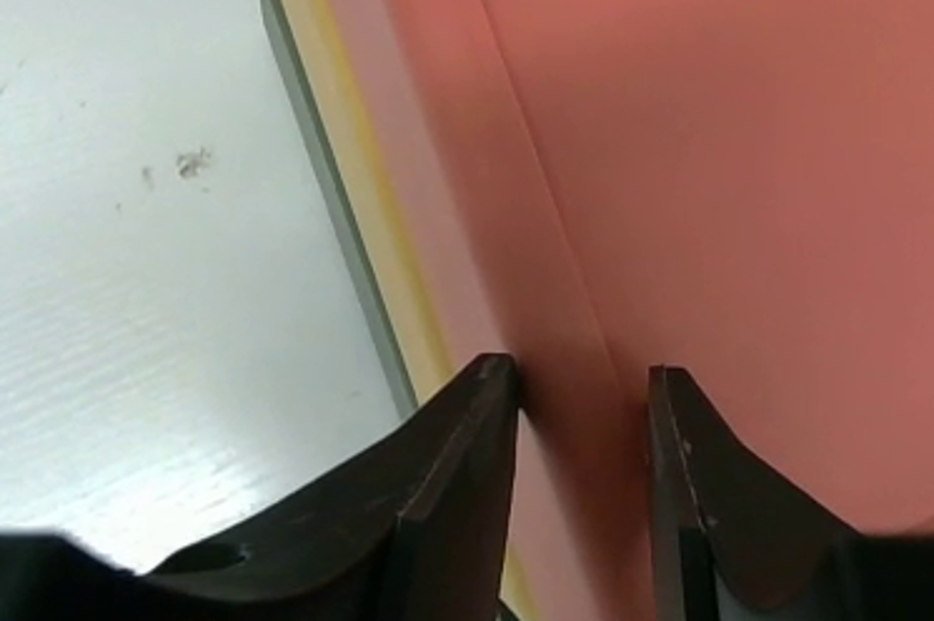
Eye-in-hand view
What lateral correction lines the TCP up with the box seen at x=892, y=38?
right 5.4 centimeters

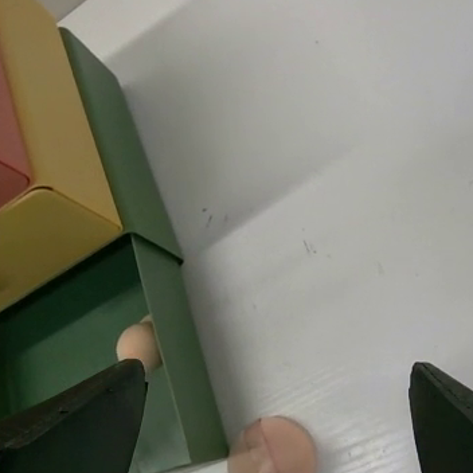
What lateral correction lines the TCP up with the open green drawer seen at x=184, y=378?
left 6.6 centimeters

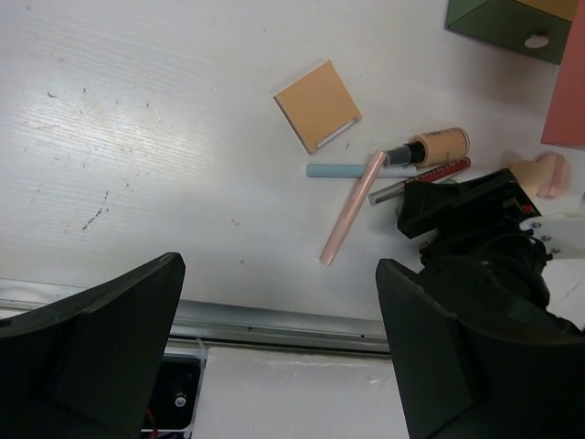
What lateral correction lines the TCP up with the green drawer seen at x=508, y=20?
right 22.1 centimeters

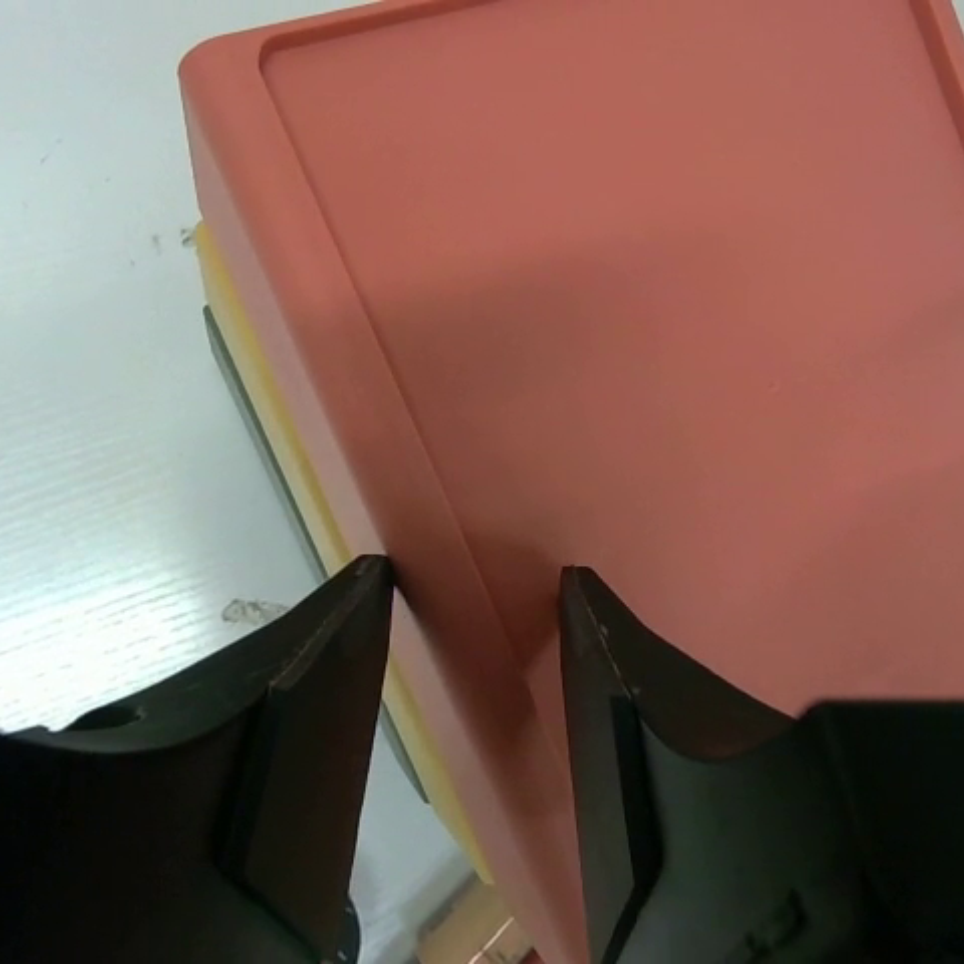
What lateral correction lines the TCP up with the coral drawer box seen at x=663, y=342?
right 3.9 centimeters

